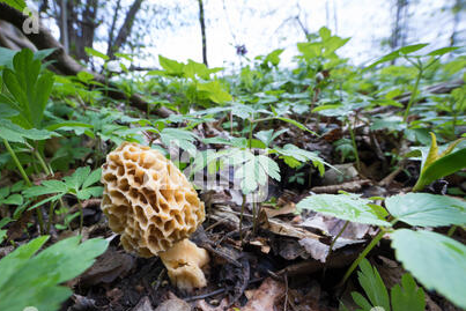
1. How much is the distance from the mushroom stem @ (185, 265) to the morel mushroom @ (154, 210)? Tell me briefly.
41 millimetres
2. The morel mushroom @ (154, 210) — how long is it? Tell me briefly.
Around 103 millimetres, longest side.
3. The morel mushroom @ (154, 210) less wide than 90 millimetres?
yes
4. In this picture, how far from the camera is the mushroom stem @ (185, 265)? Tell me briefly.
Around 180 millimetres.
